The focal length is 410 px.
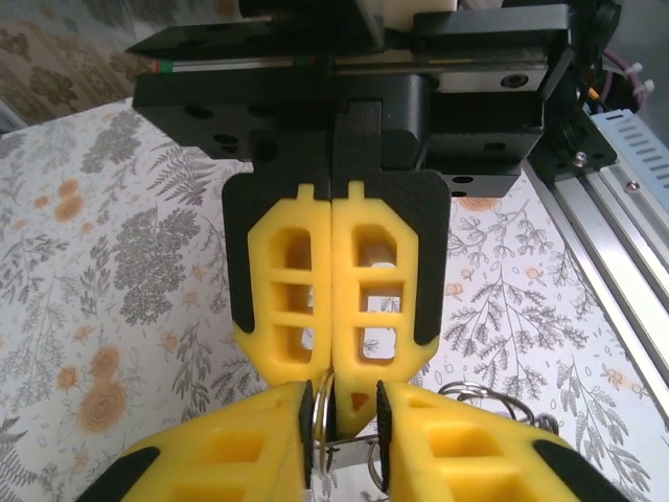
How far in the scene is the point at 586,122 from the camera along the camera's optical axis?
1.331 feet

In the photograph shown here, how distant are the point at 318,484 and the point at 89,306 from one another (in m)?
0.302

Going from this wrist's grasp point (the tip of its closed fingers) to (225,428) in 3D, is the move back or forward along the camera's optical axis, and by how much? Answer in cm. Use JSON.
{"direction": "back", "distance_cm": 2.2}

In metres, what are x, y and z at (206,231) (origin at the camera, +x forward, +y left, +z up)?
(0.448, 0.145, 0.022)

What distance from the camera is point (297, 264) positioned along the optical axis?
115mm

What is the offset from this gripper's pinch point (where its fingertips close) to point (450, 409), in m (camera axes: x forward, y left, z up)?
(-0.018, -0.019, 0.005)

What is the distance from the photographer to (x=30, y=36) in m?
0.595

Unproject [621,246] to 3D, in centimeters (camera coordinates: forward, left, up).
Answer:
(34.4, -24.2, 0.5)

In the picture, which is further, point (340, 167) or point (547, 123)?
point (547, 123)

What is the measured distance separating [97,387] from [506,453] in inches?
16.05

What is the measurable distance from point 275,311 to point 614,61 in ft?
1.719

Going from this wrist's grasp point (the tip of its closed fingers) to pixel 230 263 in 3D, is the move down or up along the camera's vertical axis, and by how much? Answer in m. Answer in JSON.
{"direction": "up", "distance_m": 0.031}

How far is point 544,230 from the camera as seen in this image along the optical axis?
1.198ft

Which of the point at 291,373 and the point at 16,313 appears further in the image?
the point at 16,313

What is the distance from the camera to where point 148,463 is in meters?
0.061

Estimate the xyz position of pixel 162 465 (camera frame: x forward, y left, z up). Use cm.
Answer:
(6.0, 2.6, -3.2)

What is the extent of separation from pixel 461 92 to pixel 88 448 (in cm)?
40.1

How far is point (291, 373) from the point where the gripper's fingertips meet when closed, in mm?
17

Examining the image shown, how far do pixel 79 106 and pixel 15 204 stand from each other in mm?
239

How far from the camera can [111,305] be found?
420mm

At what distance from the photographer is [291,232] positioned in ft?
0.330

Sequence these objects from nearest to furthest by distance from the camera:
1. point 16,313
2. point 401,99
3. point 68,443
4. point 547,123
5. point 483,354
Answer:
point 401,99, point 483,354, point 68,443, point 547,123, point 16,313

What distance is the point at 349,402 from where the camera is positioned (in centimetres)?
10.1

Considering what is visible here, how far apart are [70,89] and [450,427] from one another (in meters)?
0.815

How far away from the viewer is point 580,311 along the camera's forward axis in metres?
0.321

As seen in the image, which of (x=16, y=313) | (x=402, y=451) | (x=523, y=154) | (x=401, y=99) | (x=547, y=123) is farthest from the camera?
(x=16, y=313)

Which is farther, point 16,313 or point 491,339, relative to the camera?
point 16,313
